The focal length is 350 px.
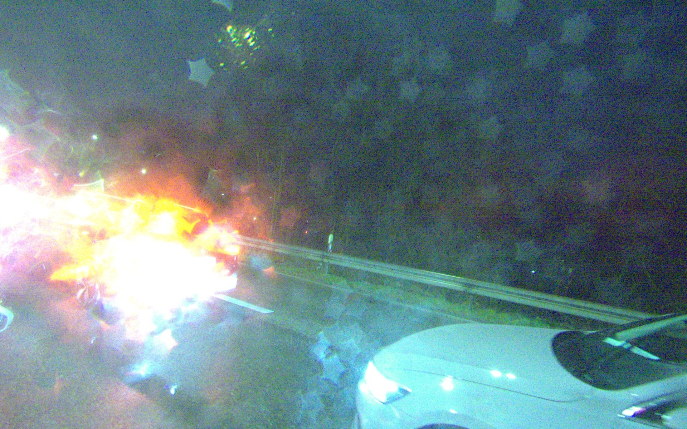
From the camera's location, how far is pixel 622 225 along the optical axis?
1320 centimetres

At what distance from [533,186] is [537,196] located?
3594 millimetres

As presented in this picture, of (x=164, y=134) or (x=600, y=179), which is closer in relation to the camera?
(x=600, y=179)

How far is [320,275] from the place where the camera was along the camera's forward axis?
996 cm

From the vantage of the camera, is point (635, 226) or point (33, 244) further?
point (635, 226)

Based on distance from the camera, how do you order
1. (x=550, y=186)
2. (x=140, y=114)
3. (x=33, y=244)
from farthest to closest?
(x=140, y=114) > (x=550, y=186) > (x=33, y=244)

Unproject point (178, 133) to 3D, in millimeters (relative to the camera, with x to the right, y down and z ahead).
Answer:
(-19053, -9904, 40292)

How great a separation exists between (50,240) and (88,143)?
35259 millimetres

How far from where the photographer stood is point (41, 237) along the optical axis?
521cm

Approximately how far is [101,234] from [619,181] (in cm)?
1577

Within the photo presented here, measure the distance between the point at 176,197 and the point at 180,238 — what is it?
21038mm

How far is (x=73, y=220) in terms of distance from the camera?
5.20 m

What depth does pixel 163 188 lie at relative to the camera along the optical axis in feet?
72.0

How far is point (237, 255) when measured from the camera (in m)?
5.34

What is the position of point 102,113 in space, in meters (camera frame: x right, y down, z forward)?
(-27.63, -12.19, 40.28)

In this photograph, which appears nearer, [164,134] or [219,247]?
[219,247]

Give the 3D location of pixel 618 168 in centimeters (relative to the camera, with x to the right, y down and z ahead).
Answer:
(1043, -203, 1345)

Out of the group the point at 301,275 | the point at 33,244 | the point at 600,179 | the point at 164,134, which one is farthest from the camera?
the point at 164,134

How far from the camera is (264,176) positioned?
53.5 ft

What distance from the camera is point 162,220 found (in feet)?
15.3

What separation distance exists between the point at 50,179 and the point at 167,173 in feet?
101

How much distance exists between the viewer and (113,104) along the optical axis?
125ft

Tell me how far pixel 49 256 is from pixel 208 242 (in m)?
2.44
